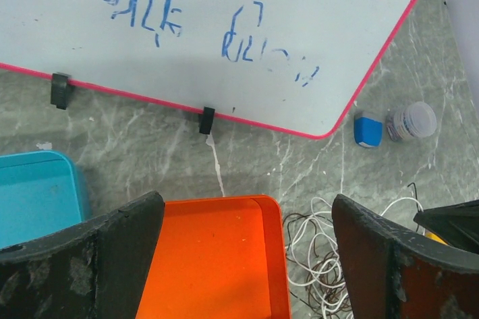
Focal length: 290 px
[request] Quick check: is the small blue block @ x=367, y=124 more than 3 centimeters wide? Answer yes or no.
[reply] Yes
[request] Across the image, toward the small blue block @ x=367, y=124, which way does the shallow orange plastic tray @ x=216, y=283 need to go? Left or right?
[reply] right
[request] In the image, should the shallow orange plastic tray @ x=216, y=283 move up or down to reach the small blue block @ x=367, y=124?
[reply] up
